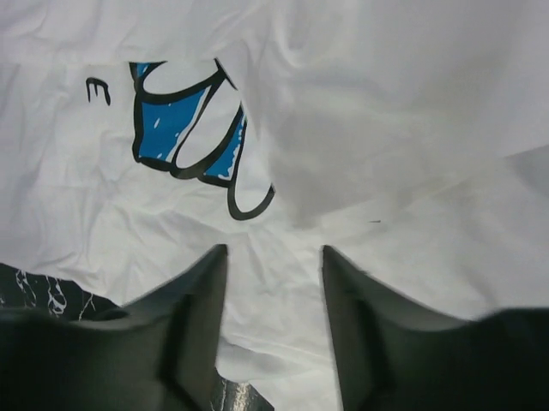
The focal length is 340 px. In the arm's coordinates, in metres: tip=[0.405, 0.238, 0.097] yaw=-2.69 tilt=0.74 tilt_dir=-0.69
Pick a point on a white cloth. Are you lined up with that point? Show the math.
White cloth: pixel (395, 111)
Spot straight below the gripper: (320, 212)
Gap right in the image ≈ 0.044 m
Gap up in the image ≈ 0.064 m
Image right, in the arm's axes = (cos(yaw), sin(yaw)) = (cos(-2.69), sin(-2.69)) = (-0.900, -0.436)
Image up, in the arm's axes = (-sin(yaw), cos(yaw)) = (0.436, -0.900)
Move = gap right · image right + gap up · image up = 0.044 · (-0.900, -0.436) + 0.064 · (0.436, -0.900) = (-0.012, -0.077) m
Target = tip + move = (0.405, 0.238) + (-0.012, -0.077) = (0.393, 0.161) m
Length of the move = √((-0.012)² + (-0.077)²) = 0.078 m
Lined up (within 0.02 m)? 0.078 ≥ 0.02, so no
